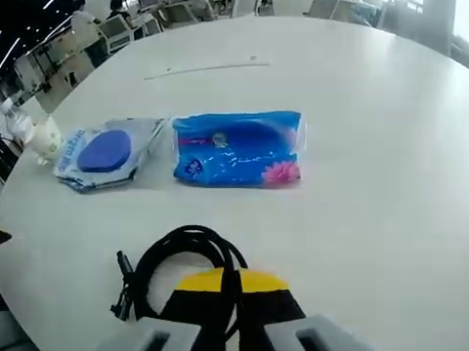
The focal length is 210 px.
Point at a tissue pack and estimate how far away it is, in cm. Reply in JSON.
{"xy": [236, 148], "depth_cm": 21.1}
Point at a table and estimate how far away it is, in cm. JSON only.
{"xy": [404, 148], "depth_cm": 19.5}
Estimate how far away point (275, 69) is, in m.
0.340
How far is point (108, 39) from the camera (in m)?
1.974
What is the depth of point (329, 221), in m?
0.166
